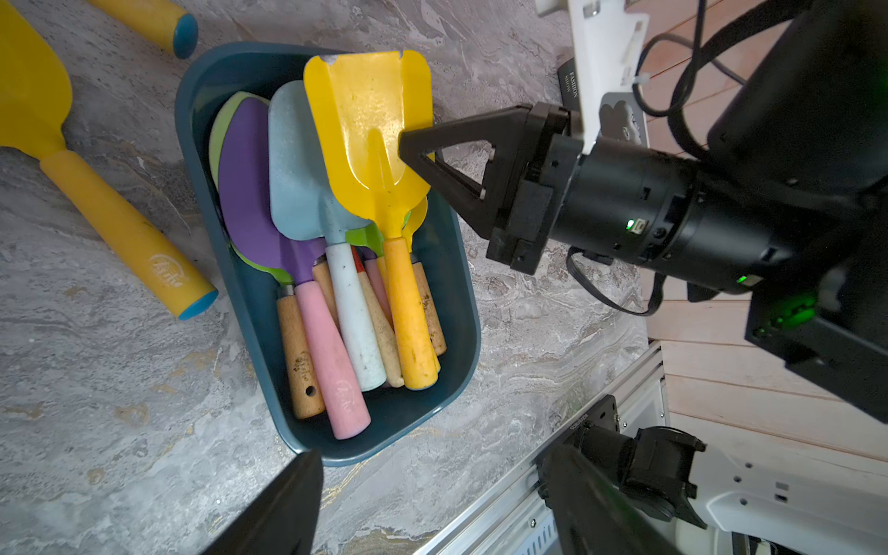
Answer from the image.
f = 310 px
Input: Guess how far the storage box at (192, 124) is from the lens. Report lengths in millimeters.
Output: 161
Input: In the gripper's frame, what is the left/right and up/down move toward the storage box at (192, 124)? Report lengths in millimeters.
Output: left: 126 / up: 84
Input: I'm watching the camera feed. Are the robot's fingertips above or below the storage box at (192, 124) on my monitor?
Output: below
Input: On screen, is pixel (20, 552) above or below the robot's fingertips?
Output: below
